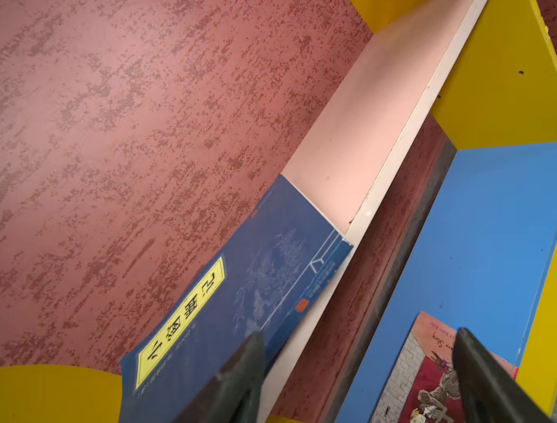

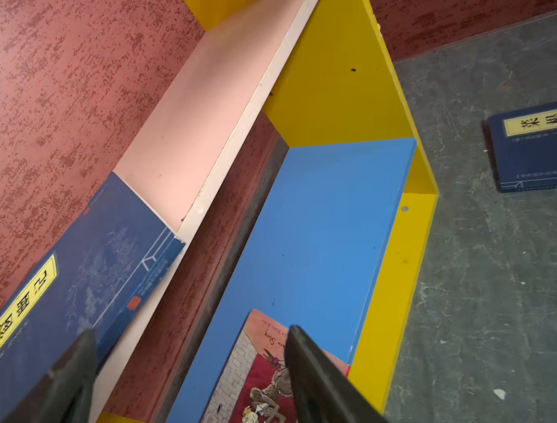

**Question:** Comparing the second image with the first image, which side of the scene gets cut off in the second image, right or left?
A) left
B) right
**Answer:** A

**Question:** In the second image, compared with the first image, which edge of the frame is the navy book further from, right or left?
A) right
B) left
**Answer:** A

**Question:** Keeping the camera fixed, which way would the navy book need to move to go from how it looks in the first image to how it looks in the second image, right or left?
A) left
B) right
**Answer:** A

